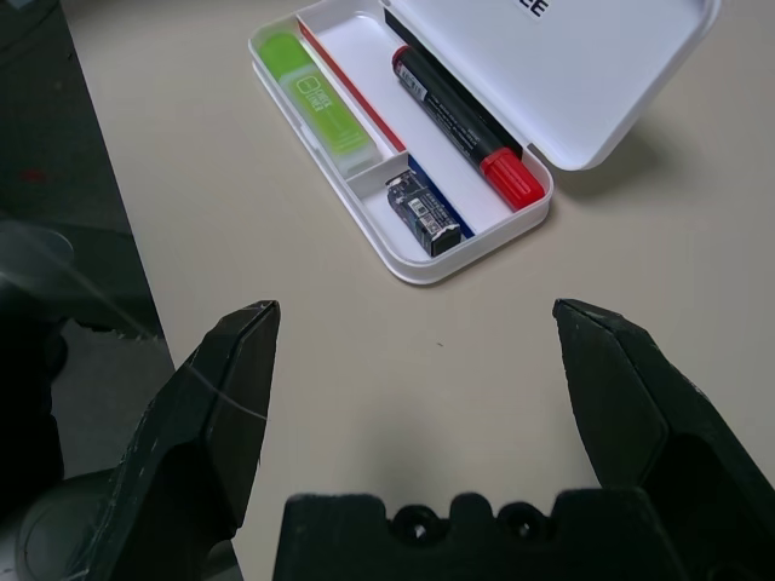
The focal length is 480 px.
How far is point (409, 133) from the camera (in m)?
0.249
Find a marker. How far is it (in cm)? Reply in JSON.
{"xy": [488, 154], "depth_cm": 22.3}
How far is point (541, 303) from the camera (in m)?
0.206
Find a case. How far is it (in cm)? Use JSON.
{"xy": [566, 72], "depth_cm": 20.5}
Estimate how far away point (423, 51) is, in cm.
25.8
